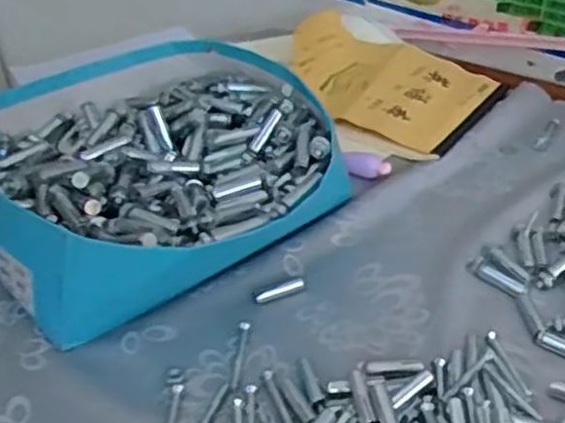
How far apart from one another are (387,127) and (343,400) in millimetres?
361

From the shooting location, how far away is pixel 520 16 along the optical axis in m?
0.867

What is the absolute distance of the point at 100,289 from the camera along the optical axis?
53.6 cm

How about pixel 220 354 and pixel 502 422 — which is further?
pixel 220 354

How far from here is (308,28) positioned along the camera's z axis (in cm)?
90.7

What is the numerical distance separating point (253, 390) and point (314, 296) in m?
0.106

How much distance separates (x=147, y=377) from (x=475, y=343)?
0.754 feet

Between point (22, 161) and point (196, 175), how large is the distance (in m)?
0.141

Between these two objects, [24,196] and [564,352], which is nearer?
[564,352]

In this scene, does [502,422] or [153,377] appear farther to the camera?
[153,377]

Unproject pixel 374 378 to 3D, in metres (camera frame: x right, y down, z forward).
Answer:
(0.061, 0.112, 0.510)

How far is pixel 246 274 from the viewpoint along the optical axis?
61.5cm

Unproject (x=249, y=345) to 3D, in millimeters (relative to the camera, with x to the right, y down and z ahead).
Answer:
(-23, 96, 559)

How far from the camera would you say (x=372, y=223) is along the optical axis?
26.21 inches

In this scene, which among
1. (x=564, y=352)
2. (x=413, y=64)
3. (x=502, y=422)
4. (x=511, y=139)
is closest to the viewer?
(x=502, y=422)

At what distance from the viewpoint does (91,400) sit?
0.526 metres

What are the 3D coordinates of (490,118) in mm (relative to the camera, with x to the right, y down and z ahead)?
(216, -97, 781)

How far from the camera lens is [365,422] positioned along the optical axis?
1.592 ft

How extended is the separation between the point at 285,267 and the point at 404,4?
0.463 meters

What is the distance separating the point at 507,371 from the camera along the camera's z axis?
20.53 inches

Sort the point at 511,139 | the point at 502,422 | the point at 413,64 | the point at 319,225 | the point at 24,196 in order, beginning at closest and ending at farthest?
1. the point at 502,422
2. the point at 24,196
3. the point at 319,225
4. the point at 511,139
5. the point at 413,64

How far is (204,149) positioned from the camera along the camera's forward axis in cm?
65.7

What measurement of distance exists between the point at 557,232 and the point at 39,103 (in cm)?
46.6
